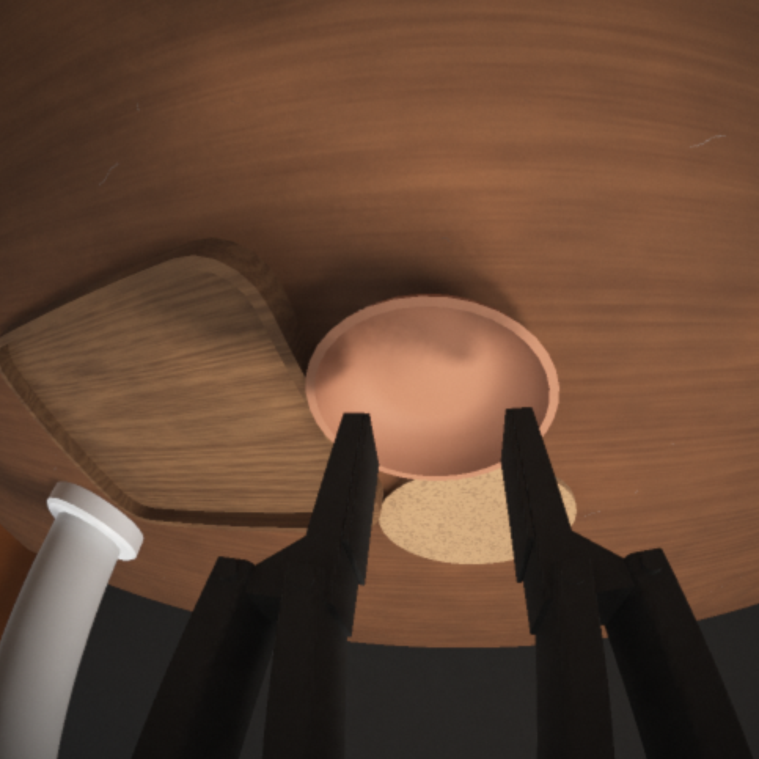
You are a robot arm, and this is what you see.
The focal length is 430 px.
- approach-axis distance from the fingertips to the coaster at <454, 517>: 4.6 cm
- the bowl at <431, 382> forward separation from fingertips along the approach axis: 3.9 cm
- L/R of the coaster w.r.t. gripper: right
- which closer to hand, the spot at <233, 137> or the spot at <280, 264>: the spot at <280, 264>
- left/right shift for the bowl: 0.2 cm left
